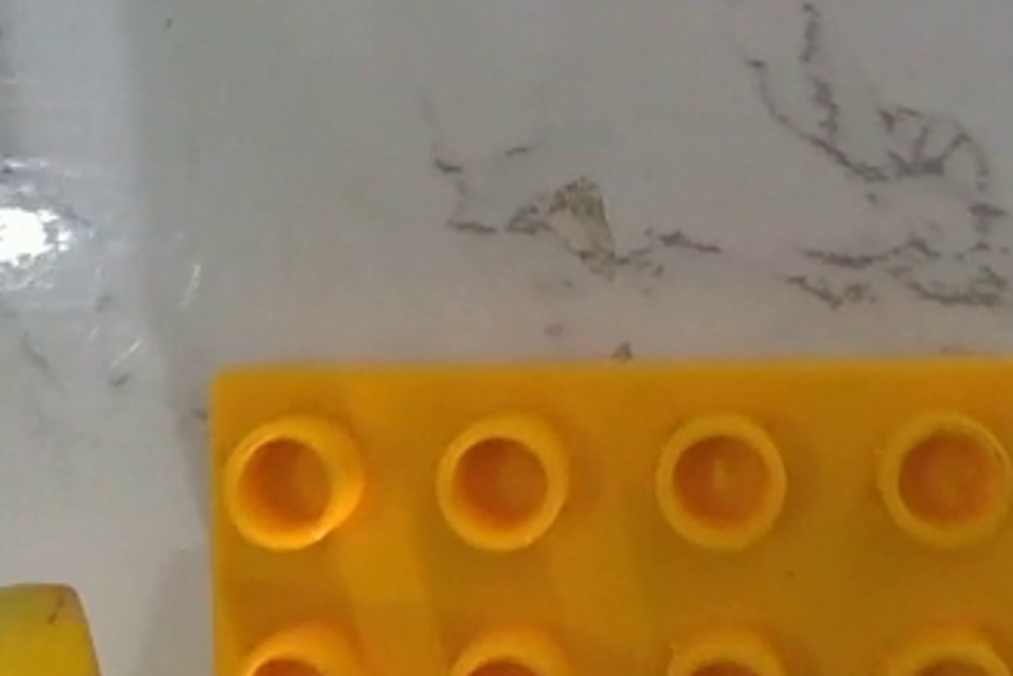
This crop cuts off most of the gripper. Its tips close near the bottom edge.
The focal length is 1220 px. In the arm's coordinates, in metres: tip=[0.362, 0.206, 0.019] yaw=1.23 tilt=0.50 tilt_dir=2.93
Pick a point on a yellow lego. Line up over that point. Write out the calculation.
Yellow lego: at (548, 572)
Where the gripper would land: (640, 658)
Error right in the image ≈ -0.007 m
Error up in the image ≈ 0.007 m
Image right, in the arm's axes = (cos(yaw), sin(yaw)) = (cos(1.23), sin(1.23)) = (0.334, 0.942)
Image up, in the arm's axes = (-sin(yaw), cos(yaw)) = (-0.942, 0.334)
Move = error right * image right + error up * image up = -0.007 * (0.334, 0.942) + 0.007 * (-0.942, 0.334) = (-0.009, -0.004) m
Target = tip + move = (0.362, 0.206) + (-0.009, -0.004) = (0.353, 0.202) m
Length of the move = sqrt((-0.009)^2 + (-0.004)^2) = 0.010 m
Lined up already (within 0.02 m)? 0.010 < 0.02, so yes
